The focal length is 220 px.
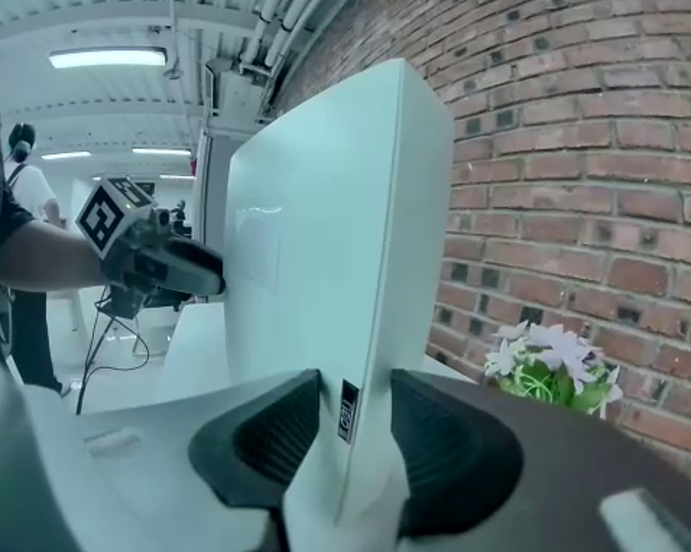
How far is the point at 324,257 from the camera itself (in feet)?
0.362

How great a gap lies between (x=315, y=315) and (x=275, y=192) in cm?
8.2

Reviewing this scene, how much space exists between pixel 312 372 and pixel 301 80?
2080 mm

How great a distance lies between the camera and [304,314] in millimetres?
123

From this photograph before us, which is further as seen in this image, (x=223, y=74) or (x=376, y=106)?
(x=223, y=74)

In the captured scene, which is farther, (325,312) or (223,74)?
(223,74)

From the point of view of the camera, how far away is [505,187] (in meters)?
0.376

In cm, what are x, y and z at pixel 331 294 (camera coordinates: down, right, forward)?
(0.9, -0.7, 10.9)

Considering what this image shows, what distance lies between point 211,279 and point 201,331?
1.586 ft

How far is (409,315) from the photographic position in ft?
0.362

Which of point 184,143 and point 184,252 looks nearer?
point 184,252

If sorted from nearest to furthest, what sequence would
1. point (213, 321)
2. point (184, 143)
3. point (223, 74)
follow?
point (213, 321) < point (223, 74) < point (184, 143)

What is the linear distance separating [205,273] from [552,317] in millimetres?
552

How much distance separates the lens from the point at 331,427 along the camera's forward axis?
11.6cm

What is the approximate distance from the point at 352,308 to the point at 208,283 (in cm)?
18.7

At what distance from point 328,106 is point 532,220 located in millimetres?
439

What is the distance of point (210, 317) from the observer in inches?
26.64

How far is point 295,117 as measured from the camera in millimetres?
118

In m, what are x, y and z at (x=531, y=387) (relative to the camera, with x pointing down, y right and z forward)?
(0.164, 0.262, 0.238)

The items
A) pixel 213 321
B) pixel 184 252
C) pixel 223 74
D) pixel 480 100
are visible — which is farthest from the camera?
pixel 223 74

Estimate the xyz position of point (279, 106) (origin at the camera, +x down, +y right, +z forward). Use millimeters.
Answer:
(-1758, -697, 1874)

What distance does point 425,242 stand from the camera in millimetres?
108

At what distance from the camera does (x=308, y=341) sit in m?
0.122
